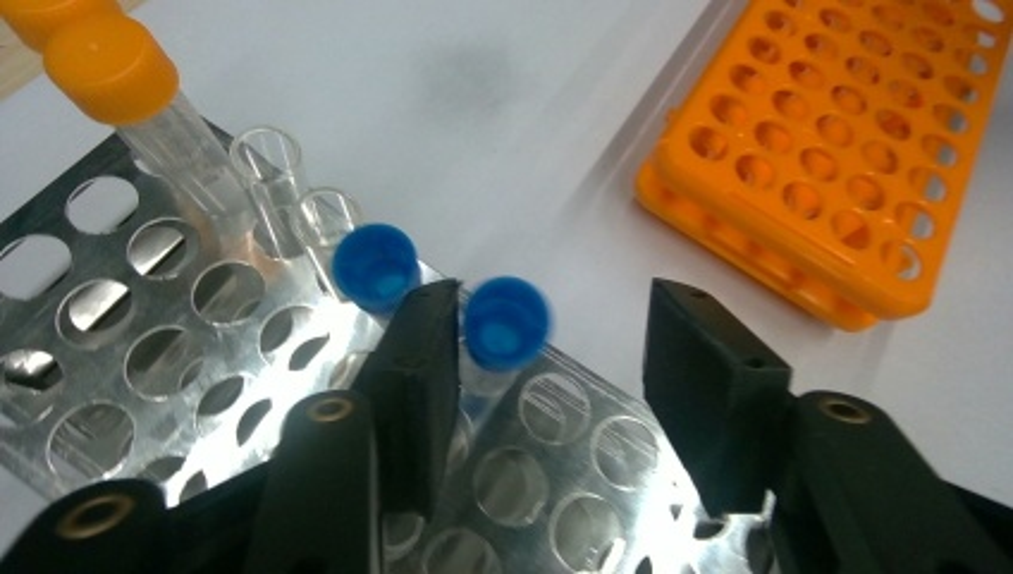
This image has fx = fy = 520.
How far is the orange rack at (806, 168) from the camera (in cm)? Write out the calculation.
Real span ≈ 12.8 cm
Edges: (694, 89), (969, 178)
Apparent span = √((969 − 694)² + (178 − 89)²) = 289 px
Depth = focal length × real span ÷ apparent span = 520 × 12.8 ÷ 289 = 23.0 cm
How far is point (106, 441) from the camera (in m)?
0.13
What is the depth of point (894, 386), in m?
0.24
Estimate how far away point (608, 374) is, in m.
0.23
